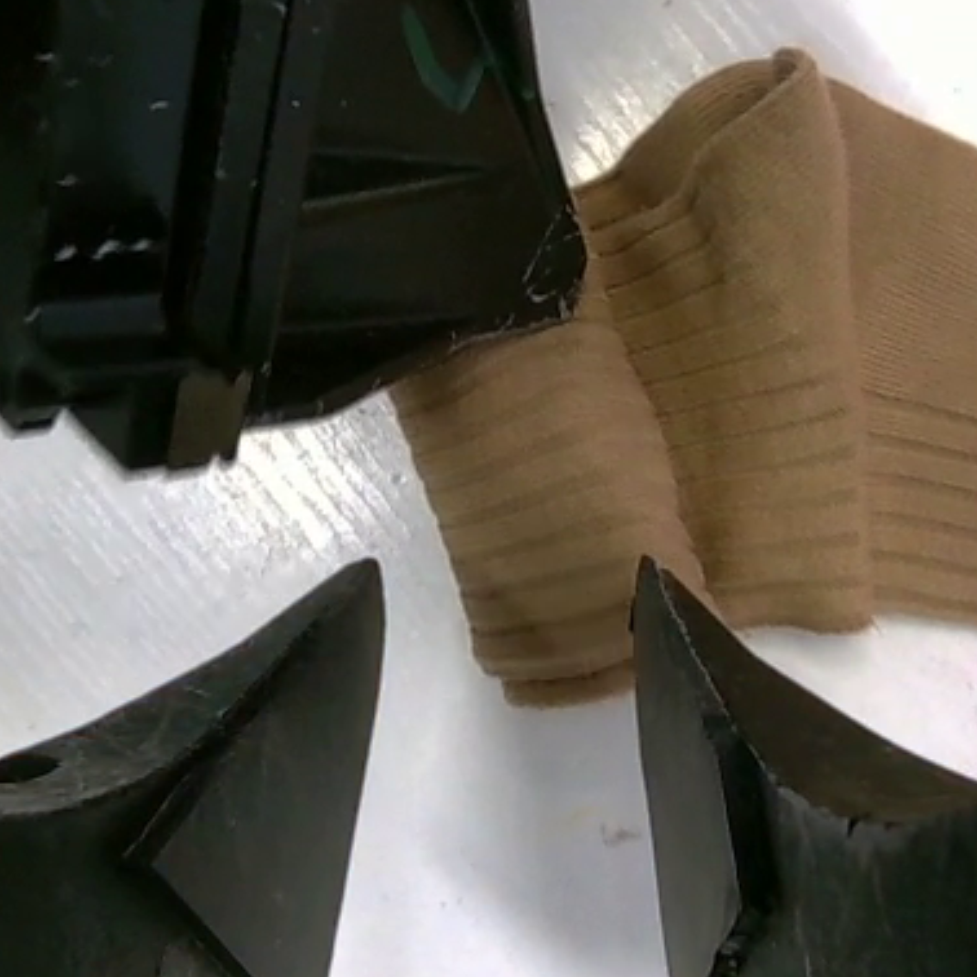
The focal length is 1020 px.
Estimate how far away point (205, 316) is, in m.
0.085
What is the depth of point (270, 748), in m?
0.092
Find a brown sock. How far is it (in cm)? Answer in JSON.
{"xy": [872, 368], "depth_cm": 17.5}
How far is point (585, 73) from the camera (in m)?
0.182
